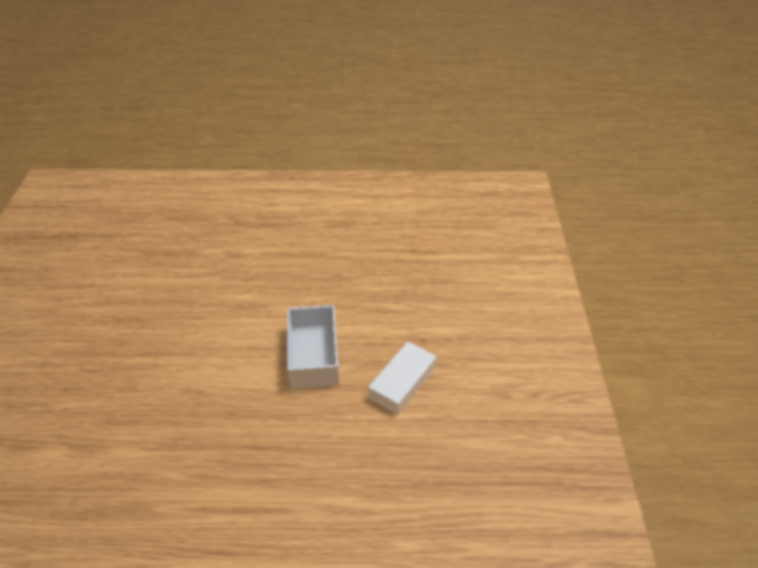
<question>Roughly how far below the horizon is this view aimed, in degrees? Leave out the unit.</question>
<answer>45</answer>
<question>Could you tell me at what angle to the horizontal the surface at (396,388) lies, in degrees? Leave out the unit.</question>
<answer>0</answer>
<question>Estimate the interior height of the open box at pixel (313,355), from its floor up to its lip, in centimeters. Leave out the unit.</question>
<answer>2.9</answer>
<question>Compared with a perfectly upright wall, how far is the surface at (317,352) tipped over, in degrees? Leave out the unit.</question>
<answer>90</answer>
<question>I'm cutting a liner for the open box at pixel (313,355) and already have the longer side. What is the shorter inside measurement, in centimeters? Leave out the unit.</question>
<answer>4.4</answer>
